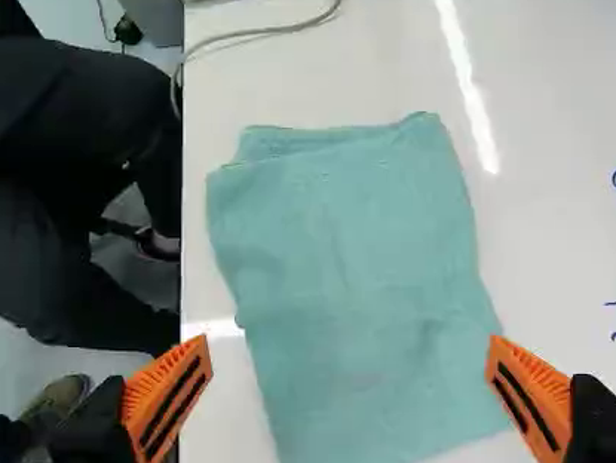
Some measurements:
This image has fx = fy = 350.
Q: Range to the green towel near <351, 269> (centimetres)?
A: That's 23.7 cm.
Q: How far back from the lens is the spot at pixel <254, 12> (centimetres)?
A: I'd say 37.6 cm.
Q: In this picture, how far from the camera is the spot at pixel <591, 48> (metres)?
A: 0.303 m from the camera.
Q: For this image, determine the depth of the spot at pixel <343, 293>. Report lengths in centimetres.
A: 23.0 cm, roughly.
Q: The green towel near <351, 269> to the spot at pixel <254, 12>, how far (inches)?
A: 11.3 in
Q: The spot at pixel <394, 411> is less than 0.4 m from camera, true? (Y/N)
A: Y
